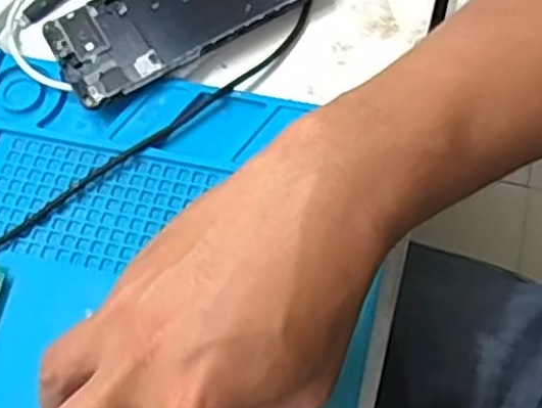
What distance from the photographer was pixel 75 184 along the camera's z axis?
0.403 metres

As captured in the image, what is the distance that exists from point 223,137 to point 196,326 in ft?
0.558

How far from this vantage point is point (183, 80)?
41.9 cm

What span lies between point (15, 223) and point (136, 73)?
0.347 ft

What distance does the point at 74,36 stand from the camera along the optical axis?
1.411 ft

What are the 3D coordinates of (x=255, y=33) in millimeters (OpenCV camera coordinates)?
(-9, -101, 426)

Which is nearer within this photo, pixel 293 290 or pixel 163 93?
pixel 293 290

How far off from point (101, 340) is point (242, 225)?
0.068 metres

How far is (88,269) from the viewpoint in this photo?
1.259 feet

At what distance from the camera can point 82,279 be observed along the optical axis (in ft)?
1.252

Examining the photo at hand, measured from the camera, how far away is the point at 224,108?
414mm

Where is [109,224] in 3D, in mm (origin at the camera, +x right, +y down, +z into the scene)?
(-85, 10, 393)

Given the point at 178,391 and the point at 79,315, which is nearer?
the point at 178,391

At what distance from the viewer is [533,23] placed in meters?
0.299

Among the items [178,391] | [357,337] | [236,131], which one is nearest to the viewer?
[178,391]

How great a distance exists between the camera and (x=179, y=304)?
0.861 ft

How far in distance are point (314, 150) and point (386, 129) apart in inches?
1.15

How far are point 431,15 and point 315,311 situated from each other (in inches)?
9.49

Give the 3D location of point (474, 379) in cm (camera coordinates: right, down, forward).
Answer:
(14.5, 12.4, 52.7)

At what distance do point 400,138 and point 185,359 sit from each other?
0.111 meters

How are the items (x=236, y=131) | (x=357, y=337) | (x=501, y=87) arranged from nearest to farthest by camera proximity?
(x=501, y=87), (x=357, y=337), (x=236, y=131)

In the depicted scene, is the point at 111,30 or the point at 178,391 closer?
the point at 178,391

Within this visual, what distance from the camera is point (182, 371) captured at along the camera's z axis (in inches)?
10.01
